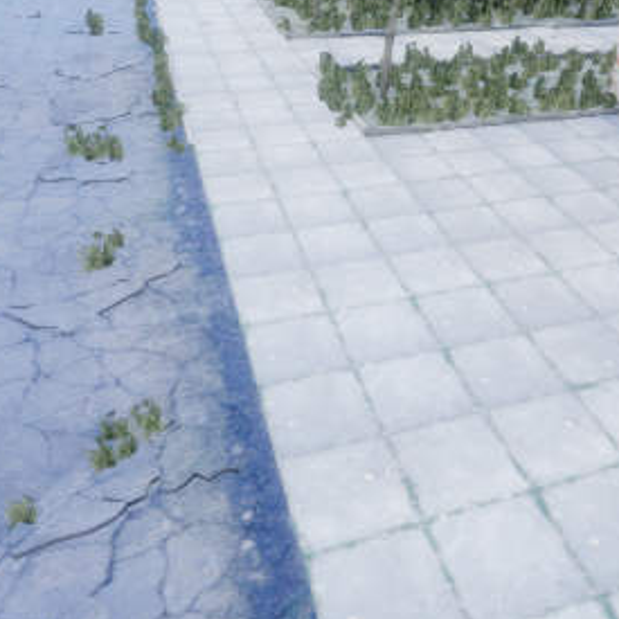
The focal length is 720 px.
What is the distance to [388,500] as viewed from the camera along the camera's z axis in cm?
628

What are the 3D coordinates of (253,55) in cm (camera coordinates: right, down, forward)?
(-135, -619, 1710)

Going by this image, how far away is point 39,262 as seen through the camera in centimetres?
941

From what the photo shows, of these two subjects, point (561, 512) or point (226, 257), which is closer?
point (561, 512)

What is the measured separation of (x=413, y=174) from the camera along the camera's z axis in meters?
11.5

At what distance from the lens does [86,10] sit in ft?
68.1

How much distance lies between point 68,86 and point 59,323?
8.47 metres

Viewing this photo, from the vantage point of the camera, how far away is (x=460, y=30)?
19.2 meters

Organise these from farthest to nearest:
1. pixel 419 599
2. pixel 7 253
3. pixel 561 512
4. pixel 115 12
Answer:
pixel 115 12 > pixel 7 253 > pixel 561 512 > pixel 419 599

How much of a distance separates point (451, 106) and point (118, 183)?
6.19 metres

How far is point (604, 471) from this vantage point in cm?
637

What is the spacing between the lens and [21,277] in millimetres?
9113

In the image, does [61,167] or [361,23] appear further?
[361,23]

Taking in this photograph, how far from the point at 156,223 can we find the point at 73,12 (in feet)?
43.8

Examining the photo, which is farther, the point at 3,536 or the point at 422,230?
the point at 422,230

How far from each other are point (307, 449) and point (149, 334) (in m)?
2.45

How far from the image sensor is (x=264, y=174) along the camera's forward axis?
1153cm

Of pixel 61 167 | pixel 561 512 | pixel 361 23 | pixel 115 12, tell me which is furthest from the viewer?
pixel 115 12

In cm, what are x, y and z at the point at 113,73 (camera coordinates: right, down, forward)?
(-421, -521, 1588)

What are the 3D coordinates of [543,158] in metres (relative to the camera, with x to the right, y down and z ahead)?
(4.09, -2.64, 11.92)

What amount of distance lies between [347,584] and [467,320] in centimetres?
347

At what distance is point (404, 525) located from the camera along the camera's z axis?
6.07 metres

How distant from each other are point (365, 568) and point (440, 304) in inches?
138
